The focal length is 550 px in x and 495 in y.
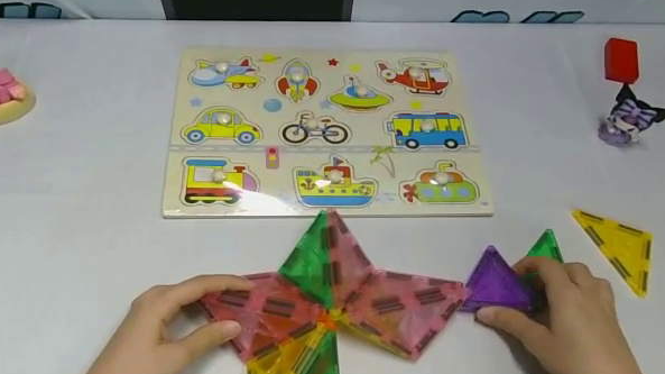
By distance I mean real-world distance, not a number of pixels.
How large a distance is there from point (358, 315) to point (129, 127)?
29.6 cm

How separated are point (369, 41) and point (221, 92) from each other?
183mm

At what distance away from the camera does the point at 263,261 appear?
1.475 feet

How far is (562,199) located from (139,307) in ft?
1.254

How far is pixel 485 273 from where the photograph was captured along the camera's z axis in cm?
45.5

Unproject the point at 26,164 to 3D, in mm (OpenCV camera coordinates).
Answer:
(-280, -23, 487)

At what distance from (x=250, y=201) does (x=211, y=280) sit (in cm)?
11.4

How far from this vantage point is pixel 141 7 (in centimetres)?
58.7

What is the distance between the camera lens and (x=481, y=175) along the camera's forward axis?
51.8 centimetres

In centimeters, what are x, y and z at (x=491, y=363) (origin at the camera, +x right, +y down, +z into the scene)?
(12.2, 15.1, 42.6)

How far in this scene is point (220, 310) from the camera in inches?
16.01

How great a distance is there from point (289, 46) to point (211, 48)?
0.275ft

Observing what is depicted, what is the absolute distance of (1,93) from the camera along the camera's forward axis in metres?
0.491

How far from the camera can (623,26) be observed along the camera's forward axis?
2.168ft

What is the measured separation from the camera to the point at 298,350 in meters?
0.380

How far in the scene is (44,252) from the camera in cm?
44.6

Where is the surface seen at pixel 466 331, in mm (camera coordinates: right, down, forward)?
(106, 128, 437)

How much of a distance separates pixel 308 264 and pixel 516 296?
0.547 feet
